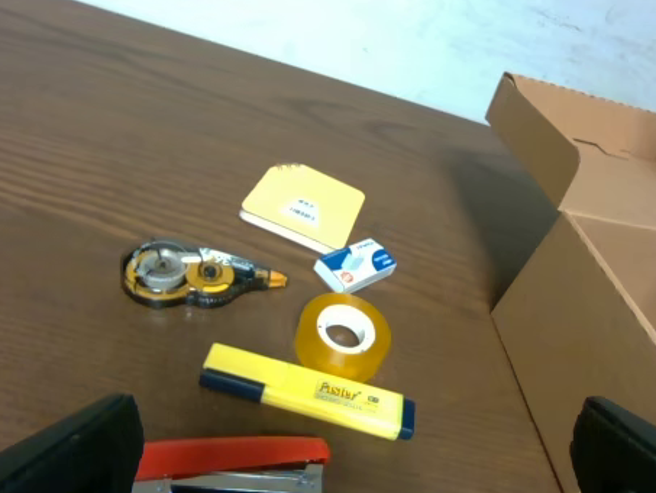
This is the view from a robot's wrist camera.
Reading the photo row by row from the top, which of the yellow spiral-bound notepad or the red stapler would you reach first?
the yellow spiral-bound notepad
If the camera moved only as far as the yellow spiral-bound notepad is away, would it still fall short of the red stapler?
no
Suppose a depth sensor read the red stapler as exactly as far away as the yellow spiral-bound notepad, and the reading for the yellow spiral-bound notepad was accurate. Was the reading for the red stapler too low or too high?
too high
